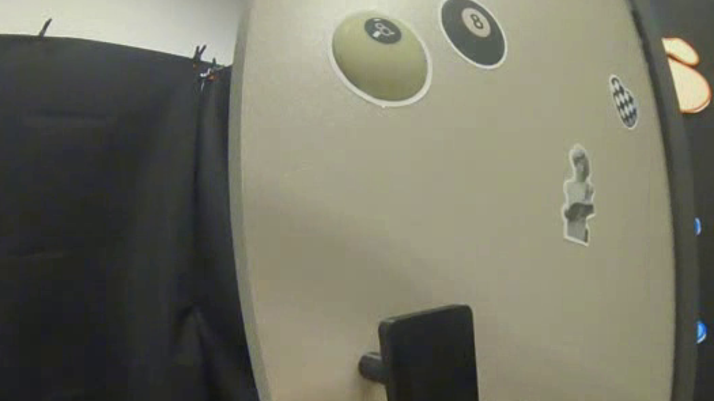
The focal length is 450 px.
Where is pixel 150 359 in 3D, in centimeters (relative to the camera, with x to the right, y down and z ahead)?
(-38.5, 28.6, 67.0)

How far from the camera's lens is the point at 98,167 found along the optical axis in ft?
2.31

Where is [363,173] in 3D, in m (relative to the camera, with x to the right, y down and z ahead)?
(0.002, -0.009, 0.129)

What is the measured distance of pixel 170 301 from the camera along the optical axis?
724mm

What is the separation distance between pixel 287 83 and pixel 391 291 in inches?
3.11

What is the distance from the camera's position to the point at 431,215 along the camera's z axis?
13.6 centimetres

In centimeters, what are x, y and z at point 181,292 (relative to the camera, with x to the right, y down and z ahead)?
(-32.7, 17.0, 73.9)

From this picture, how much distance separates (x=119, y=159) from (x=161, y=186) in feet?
0.35

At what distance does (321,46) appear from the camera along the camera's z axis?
0.14 m

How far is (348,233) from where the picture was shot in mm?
122

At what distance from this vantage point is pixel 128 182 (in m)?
0.73

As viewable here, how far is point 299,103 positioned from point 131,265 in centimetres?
70.4

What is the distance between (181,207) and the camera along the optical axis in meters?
0.78

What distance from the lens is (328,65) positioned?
0.456ft

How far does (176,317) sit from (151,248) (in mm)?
147

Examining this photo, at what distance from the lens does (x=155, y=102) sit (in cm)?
78.9
